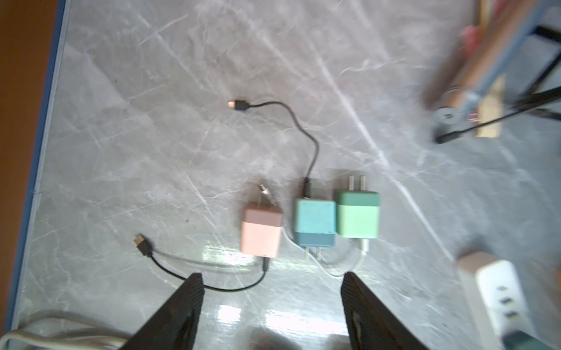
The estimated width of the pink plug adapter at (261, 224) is 1.6 in.
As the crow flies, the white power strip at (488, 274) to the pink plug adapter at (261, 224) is 9.6 in.
